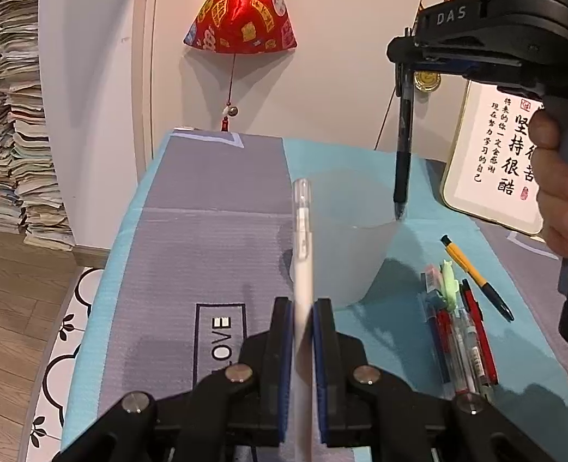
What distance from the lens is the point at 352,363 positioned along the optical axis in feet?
0.281

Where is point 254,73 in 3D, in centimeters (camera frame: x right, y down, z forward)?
(-6.4, -31.8, 62.4)

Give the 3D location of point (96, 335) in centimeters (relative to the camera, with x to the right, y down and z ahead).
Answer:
(-14.3, 7.9, 21.6)

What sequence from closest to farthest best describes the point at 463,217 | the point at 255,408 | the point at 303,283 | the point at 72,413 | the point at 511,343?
the point at 255,408
the point at 303,283
the point at 72,413
the point at 511,343
the point at 463,217

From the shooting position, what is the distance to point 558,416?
0.196 m

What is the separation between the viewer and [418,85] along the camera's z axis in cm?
63.1

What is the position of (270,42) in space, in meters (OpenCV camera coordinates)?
(-0.029, -0.329, 0.521)

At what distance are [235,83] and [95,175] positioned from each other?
390mm

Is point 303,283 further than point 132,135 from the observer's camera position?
No

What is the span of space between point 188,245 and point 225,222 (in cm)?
4.9

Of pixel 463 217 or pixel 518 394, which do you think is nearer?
pixel 518 394

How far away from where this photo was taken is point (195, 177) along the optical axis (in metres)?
0.388

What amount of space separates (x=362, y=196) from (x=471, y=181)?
0.255m

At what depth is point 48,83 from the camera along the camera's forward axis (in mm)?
528

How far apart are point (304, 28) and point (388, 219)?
1.628 ft

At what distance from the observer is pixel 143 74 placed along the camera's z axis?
0.603 metres

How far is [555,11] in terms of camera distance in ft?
0.209

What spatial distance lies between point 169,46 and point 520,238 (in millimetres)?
717

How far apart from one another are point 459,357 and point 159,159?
1.328ft

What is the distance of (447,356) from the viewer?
0.247 metres

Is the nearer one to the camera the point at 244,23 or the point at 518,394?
the point at 518,394

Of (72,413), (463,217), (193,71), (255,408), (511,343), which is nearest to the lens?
(255,408)

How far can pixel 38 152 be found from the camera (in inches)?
28.42
